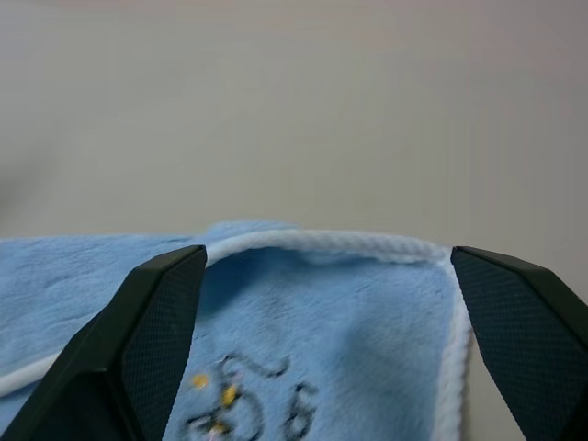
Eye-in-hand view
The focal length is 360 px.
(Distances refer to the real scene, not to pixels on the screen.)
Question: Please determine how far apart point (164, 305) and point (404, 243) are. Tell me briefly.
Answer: I'd say 4.7 inches.

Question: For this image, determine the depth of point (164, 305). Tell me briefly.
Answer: 2.8 inches from the camera.

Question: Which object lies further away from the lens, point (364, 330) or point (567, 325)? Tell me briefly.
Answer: The more distant is point (364, 330).

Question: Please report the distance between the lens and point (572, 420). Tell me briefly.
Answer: About 2.4 inches from the camera.

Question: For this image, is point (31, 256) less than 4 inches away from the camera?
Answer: no

